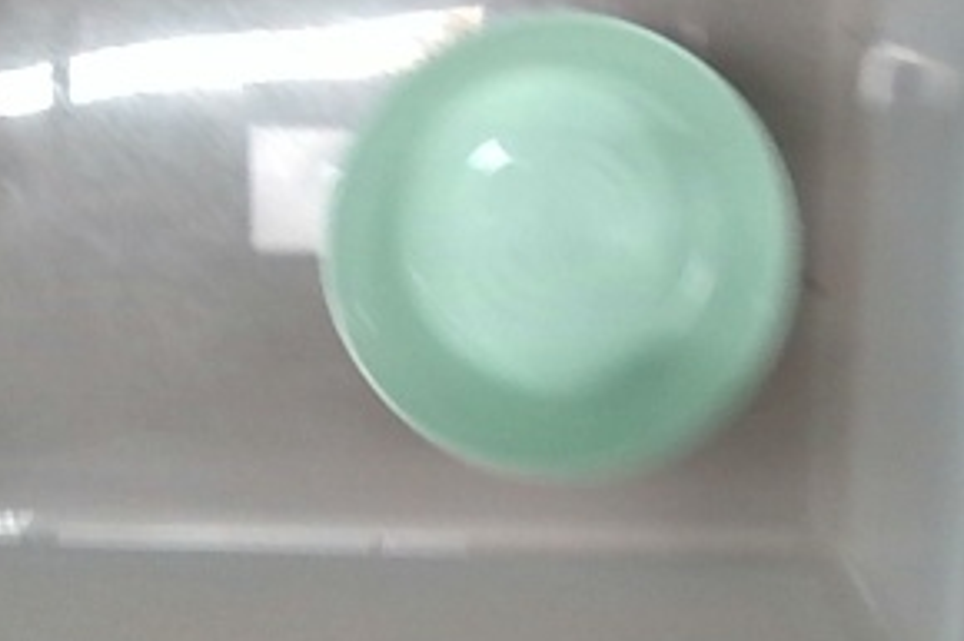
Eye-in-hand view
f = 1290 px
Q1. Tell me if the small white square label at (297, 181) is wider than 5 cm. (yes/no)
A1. No.

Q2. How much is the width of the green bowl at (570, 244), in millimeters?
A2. 128 mm or so.

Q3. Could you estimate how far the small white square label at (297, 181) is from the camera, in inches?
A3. Its depth is about 14.6 in.

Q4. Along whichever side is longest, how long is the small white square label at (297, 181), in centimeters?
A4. Looks like 3.6 cm.

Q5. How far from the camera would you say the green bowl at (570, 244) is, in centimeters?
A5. It's about 37.4 cm away.

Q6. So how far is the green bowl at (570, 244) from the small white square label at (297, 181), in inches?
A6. roughly 3.2 in

